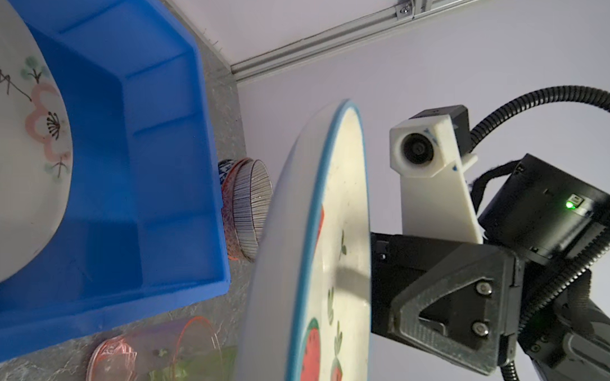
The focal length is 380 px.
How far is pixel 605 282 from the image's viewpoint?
73.2cm

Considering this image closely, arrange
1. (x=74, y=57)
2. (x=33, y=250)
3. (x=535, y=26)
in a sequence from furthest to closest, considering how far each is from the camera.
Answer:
1. (x=535, y=26)
2. (x=74, y=57)
3. (x=33, y=250)

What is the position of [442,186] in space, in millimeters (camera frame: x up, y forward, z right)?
(1, 256, 82)

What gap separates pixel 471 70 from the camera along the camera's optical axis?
0.81 m

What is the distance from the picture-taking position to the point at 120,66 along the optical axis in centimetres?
37.3

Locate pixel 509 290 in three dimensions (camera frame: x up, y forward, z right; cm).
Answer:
(-5.3, 23.2, 10.9)

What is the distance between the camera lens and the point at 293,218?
0.08 metres

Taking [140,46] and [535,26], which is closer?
[140,46]

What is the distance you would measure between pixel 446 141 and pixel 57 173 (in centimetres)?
27.0

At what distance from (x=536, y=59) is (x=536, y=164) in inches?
23.36

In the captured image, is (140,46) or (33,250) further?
(140,46)

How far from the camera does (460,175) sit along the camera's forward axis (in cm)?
25.0

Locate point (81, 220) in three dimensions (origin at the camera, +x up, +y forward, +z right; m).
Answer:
(-0.024, 0.299, -0.193)

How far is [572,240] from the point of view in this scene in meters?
0.29

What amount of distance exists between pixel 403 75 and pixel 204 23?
40.7cm

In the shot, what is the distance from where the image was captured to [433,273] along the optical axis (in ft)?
0.69

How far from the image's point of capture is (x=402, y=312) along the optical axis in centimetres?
19.2

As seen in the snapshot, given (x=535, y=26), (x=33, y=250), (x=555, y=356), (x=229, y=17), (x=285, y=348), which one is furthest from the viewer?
(x=535, y=26)

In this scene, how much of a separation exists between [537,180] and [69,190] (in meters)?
0.34

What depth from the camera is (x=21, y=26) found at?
0.25 metres

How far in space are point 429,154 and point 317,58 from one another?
66.0cm

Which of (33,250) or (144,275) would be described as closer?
(33,250)

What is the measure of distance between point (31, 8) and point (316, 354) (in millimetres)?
314
